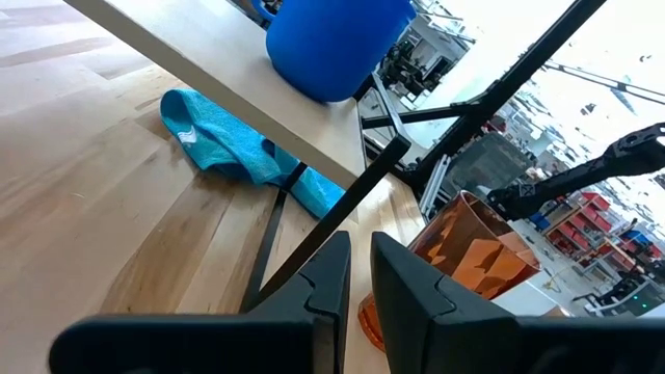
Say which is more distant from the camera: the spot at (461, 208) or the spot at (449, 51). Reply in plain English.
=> The spot at (449, 51) is deeper.
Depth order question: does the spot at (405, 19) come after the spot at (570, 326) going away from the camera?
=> Yes
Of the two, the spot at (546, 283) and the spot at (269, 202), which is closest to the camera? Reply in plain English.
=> The spot at (269, 202) sits closer.
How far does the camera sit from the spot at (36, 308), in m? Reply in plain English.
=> Approximately 0.177 m.
